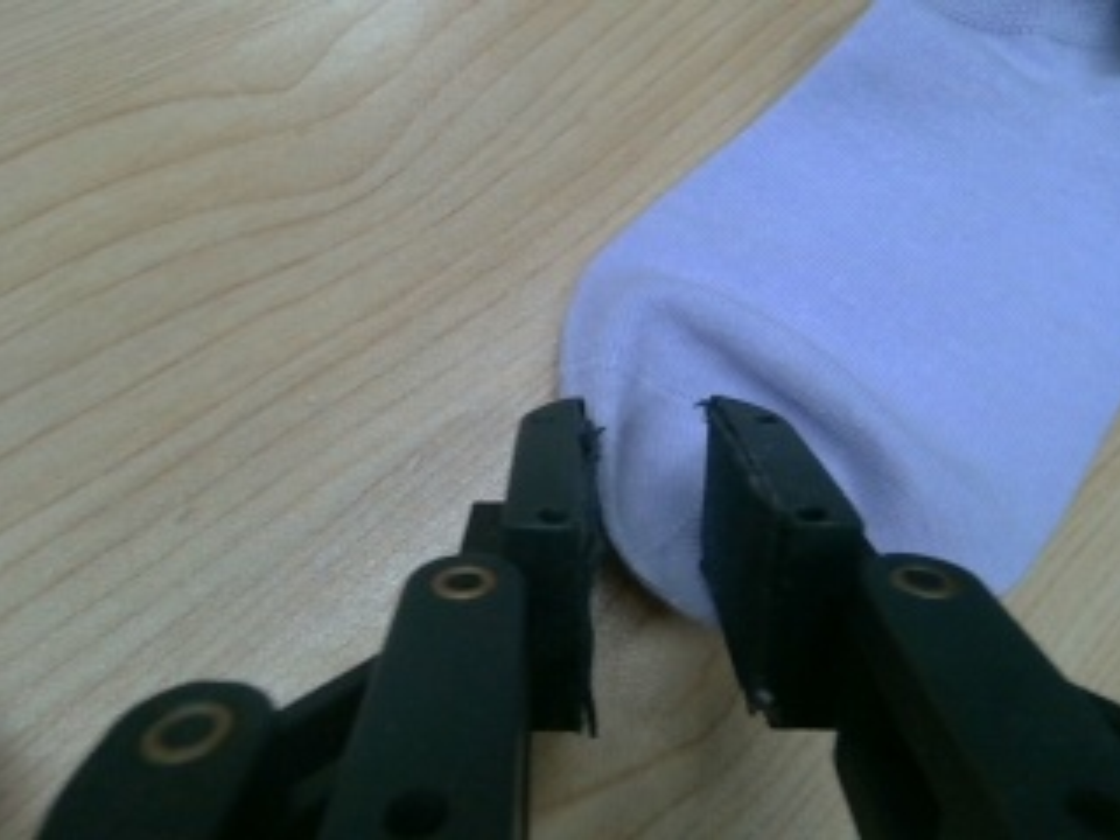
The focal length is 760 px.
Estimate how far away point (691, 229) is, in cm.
13.3
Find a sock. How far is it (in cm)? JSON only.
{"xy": [915, 274], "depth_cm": 13.4}
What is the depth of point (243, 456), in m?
0.111
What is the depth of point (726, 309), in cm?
10.6
